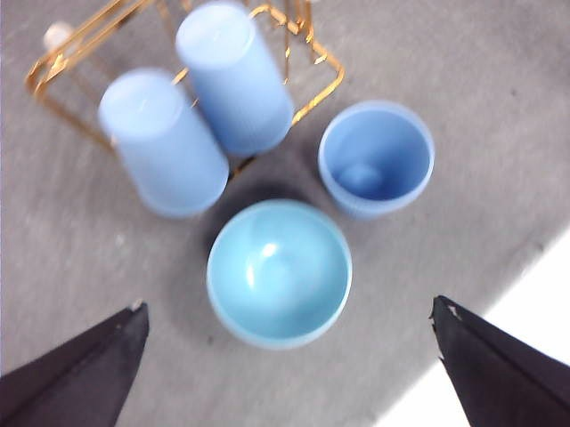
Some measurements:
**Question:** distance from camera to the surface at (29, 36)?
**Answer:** Approximately 470 mm

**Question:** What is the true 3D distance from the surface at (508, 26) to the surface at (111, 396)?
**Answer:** Approximately 495 mm

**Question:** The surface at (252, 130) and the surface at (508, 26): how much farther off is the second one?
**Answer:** Approximately 94 mm

